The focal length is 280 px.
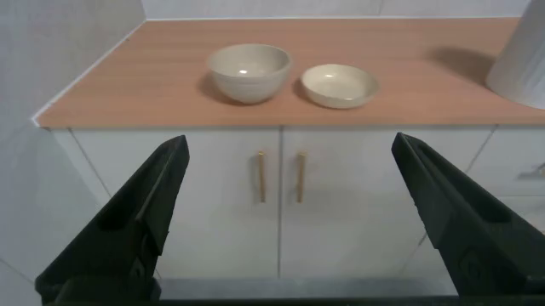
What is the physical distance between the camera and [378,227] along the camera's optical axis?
0.704m

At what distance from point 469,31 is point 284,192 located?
0.719 meters

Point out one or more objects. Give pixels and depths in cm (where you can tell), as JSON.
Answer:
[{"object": "cabinet doors", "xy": [281, 195], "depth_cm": 63.7}, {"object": "deep bowl", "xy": [249, 71]}, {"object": "shallow dish", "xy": [339, 85], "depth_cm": 56.9}]

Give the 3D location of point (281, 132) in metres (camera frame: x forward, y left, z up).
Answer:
(0.514, -0.019, 0.047)

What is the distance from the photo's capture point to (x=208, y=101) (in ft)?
1.731

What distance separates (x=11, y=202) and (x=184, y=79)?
14.63 inches

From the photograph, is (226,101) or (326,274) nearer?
(226,101)

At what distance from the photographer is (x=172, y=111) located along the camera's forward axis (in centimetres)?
50.6

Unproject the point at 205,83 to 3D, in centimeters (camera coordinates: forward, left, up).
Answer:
(57.5, 13.6, 15.4)

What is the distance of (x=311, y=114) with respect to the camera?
0.494 metres

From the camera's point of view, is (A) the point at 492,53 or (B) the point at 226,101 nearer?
(B) the point at 226,101

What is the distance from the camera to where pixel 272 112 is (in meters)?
0.499

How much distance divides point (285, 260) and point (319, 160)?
0.421 metres

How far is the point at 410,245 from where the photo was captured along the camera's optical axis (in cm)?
75.3

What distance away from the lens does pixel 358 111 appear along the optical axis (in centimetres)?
49.7

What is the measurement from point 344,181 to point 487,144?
282mm

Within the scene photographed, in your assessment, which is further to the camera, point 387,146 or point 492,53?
point 492,53

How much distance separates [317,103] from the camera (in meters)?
0.514
